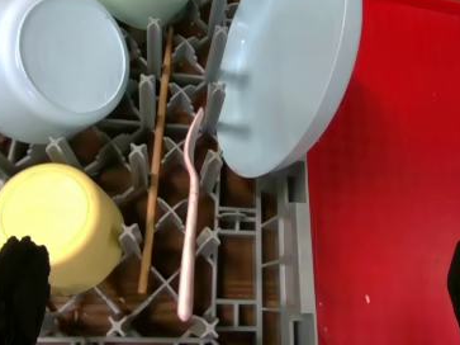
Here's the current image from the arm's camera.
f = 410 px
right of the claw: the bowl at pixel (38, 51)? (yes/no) no
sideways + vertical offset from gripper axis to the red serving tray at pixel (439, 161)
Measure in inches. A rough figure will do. Aligning the claw with the red serving tray at pixel (439, 161) in the gripper frame takes 8 inches to the right and 6 inches down.
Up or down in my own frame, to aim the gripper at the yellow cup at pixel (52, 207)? To aim directly at the yellow cup at pixel (52, 207), the end effector must shift, in its own frame, down.
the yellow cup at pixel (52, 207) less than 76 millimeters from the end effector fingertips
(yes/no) no
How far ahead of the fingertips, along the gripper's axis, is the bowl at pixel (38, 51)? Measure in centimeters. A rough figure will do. Approximately 18 centimeters.
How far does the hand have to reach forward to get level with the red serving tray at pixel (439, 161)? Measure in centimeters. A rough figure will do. The red serving tray at pixel (439, 161) is 28 centimeters ahead.
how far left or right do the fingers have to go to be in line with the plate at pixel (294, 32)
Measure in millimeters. 35 millimeters to the right, roughly.
